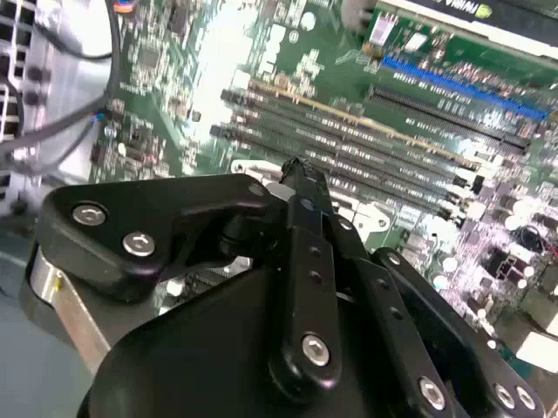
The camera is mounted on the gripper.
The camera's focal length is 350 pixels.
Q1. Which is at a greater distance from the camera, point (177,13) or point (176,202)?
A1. point (177,13)

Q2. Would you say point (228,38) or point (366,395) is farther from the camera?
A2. point (228,38)

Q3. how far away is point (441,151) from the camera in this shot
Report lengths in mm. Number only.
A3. 193

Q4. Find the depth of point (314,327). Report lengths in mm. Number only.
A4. 70

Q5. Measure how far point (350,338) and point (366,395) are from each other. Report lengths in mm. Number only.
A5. 15

